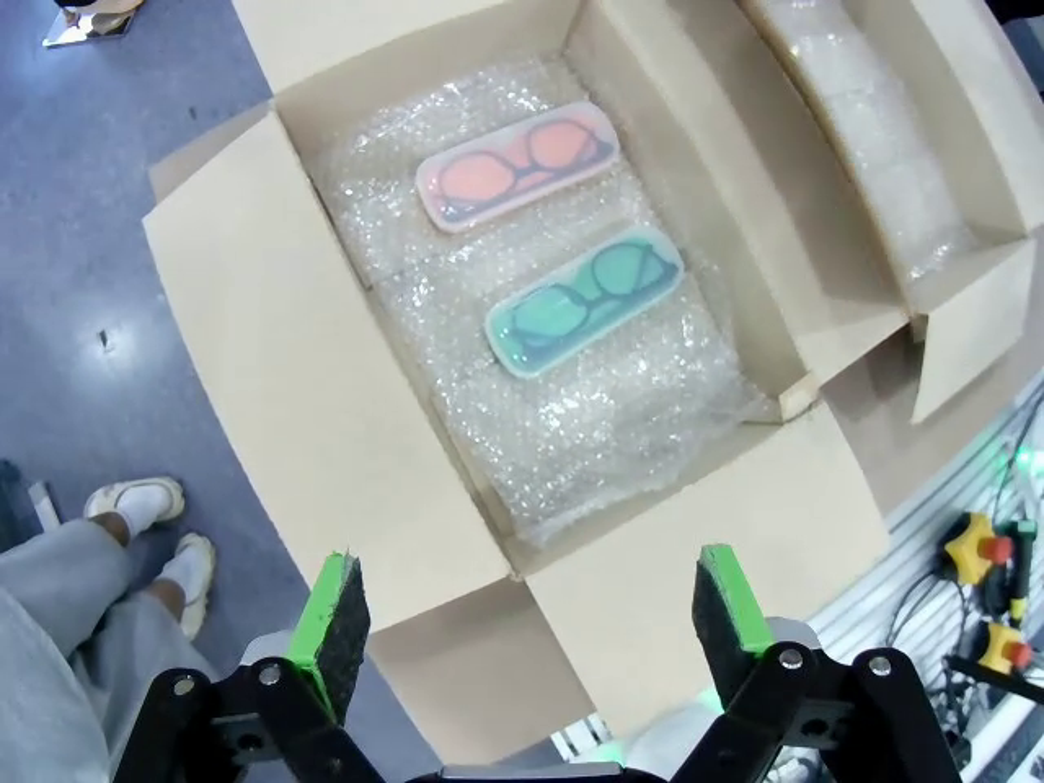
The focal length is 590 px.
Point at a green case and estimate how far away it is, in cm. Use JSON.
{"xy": [586, 302], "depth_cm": 42.9}
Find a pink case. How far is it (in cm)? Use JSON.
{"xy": [516, 163], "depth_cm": 43.4}
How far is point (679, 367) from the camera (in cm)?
45.2
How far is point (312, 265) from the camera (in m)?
0.331
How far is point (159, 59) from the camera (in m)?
1.134
